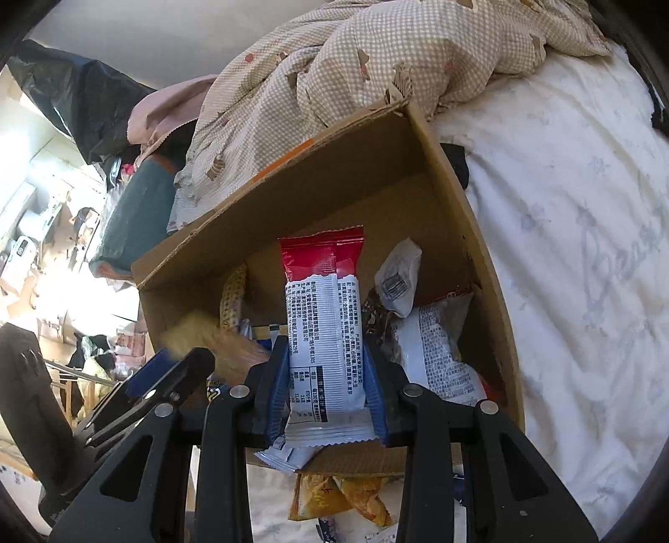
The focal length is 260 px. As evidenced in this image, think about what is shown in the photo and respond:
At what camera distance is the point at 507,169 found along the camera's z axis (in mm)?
187

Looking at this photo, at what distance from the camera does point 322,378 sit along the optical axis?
0.10 m

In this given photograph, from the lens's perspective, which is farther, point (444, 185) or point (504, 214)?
point (504, 214)

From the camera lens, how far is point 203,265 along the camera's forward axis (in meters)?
0.23

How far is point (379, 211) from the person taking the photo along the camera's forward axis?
0.665ft

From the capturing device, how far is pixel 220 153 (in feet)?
1.61

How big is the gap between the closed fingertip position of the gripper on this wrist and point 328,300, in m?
0.03

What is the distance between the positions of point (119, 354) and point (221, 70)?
223.7cm

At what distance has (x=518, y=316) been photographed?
156 mm

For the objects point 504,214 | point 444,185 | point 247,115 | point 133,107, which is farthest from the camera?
point 133,107

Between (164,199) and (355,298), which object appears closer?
(355,298)

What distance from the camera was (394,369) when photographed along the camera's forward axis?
0.300 ft

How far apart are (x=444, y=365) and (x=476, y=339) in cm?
5.7

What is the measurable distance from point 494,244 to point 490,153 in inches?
4.17

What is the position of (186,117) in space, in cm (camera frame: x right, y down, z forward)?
(-48.2, -56.5, 68.1)

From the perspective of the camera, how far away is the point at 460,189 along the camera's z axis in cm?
9.0

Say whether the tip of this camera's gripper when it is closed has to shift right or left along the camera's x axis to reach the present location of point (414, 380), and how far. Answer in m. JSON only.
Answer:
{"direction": "right", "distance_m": 0.052}

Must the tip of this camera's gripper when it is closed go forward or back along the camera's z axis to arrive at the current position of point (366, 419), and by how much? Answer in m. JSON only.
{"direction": "back", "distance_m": 0.030}

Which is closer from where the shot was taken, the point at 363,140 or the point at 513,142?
the point at 363,140

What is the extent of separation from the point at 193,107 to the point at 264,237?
2.823ft

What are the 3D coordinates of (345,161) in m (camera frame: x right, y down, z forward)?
(0.012, -0.066, 0.136)

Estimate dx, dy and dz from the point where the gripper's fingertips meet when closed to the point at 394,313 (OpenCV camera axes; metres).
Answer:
(0.046, -0.012, 0.038)

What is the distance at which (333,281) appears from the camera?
11.7 centimetres

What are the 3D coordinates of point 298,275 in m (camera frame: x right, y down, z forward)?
(-0.012, -0.001, 0.120)

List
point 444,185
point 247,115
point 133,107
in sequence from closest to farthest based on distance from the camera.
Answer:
point 444,185
point 247,115
point 133,107

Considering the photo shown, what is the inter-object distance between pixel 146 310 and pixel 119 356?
7.101ft

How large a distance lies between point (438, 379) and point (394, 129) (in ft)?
0.46
